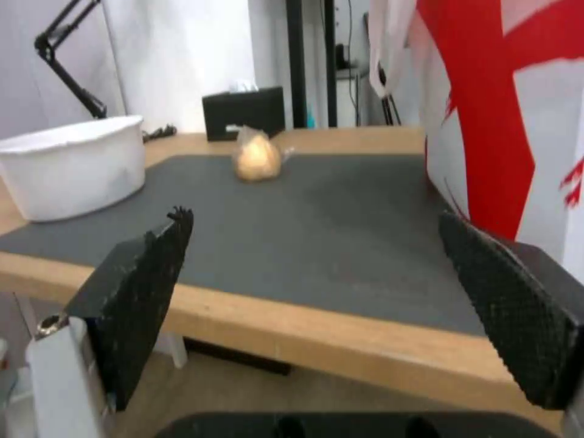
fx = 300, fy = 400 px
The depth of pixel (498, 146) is 9 inches.
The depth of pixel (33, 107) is 44 inches.
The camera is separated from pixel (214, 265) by 13 inches.
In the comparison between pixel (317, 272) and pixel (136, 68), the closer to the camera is pixel (317, 272).
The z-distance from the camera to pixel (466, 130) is 10 inches.
